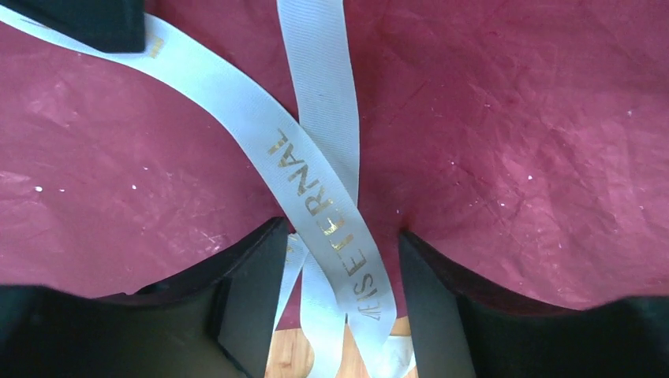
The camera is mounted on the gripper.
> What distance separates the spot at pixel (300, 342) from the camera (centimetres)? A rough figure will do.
21
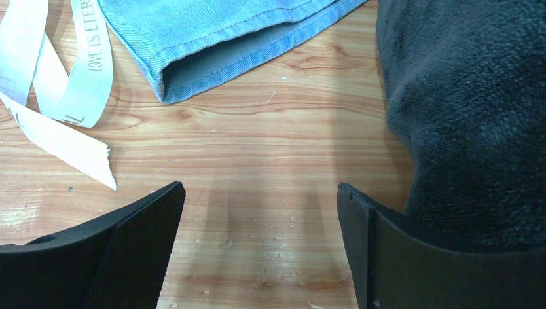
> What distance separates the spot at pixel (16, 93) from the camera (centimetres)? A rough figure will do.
19
